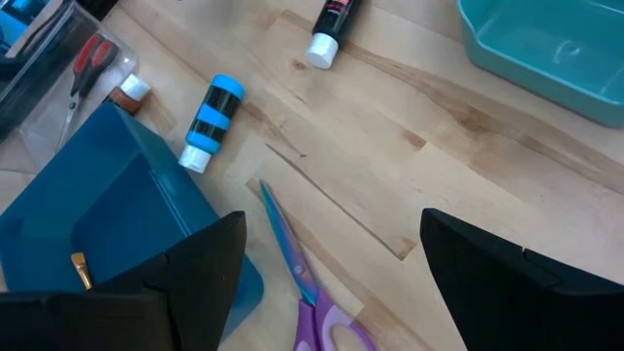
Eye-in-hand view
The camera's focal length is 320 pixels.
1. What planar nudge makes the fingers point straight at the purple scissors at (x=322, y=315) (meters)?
Left: 0.002 meters, then down: 0.128 meters
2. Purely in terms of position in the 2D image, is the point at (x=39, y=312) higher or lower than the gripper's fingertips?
Lower
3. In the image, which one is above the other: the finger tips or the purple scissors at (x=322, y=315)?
The finger tips
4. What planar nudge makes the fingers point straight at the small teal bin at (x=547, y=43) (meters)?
Right: 0.173 meters, then up: 0.064 meters
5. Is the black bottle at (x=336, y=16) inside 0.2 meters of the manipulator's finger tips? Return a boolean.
False
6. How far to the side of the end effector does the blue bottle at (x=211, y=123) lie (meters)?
Left: 0.109 meters
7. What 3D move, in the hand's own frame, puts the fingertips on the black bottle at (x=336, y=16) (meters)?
Right: 0.013 meters, then up: 0.088 meters, then forward: 0.229 meters
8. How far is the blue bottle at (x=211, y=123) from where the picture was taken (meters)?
0.312 meters
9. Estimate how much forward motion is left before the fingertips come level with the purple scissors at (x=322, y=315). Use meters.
0.090 meters
